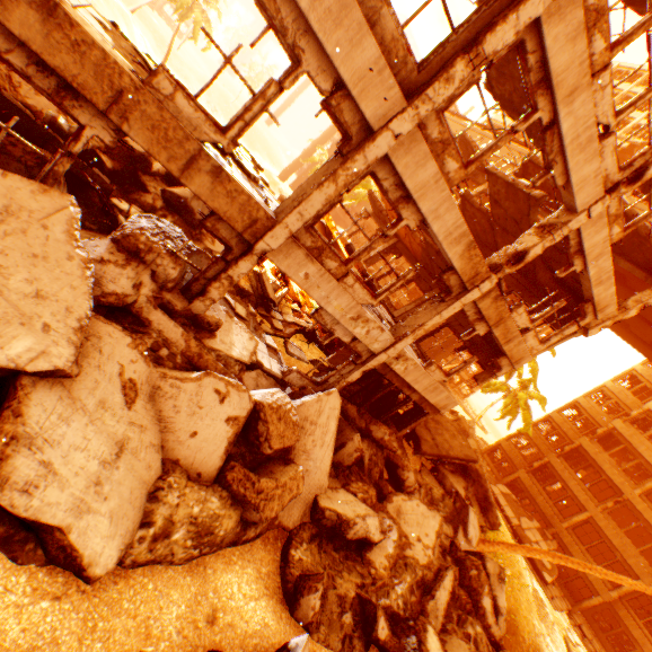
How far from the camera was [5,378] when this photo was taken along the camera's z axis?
4205mm

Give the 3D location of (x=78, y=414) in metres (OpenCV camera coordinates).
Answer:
(-3.35, 1.20, 4.76)

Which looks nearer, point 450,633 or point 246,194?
point 246,194

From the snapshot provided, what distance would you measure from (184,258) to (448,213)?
221 inches

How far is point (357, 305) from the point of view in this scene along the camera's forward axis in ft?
29.4

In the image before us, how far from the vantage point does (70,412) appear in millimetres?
4662

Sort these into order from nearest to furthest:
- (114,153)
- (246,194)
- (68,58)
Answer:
(68,58)
(246,194)
(114,153)

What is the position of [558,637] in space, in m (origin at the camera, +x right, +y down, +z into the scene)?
(14.30, 19.21, 22.30)

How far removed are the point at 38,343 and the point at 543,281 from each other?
50.7 feet

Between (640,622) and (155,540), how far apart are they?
136 feet

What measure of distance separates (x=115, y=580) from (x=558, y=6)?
10788 millimetres

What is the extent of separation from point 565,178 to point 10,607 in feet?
38.1

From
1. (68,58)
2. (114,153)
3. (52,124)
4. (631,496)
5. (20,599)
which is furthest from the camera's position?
(631,496)

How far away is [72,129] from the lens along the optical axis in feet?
27.0

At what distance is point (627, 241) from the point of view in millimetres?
13603

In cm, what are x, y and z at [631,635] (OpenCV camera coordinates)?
(2402, 2445, 2875)

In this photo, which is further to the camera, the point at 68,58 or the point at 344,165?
the point at 344,165

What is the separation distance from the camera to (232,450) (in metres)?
7.09

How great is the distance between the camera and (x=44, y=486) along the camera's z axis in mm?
4113

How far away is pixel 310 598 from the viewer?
6.60m

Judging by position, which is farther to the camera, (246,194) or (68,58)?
(246,194)

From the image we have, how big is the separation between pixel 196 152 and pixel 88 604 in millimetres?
6434

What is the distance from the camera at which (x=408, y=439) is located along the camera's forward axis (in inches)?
652
